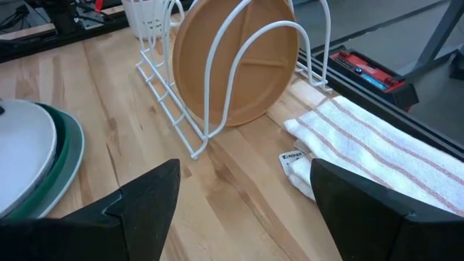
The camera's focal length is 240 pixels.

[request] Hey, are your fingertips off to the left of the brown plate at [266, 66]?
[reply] yes
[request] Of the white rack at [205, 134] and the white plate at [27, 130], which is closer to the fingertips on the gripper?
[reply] white rack
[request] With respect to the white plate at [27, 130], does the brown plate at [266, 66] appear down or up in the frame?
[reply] up
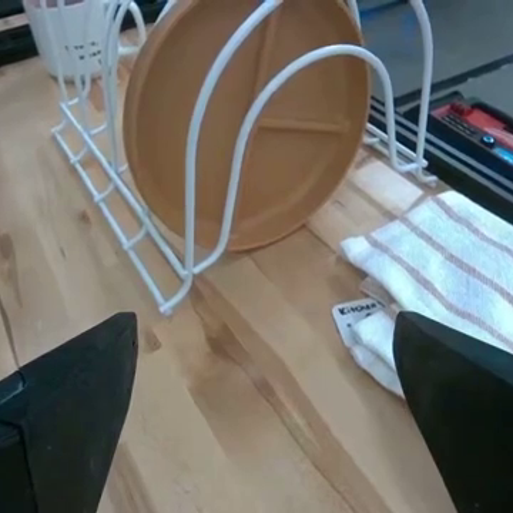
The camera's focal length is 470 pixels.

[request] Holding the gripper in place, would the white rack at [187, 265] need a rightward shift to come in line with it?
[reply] yes
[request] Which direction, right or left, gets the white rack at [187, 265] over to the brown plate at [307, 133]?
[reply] right
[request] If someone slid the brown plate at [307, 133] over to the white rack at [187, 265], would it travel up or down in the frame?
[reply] down
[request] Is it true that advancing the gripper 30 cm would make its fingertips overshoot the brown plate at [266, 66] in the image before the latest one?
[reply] yes
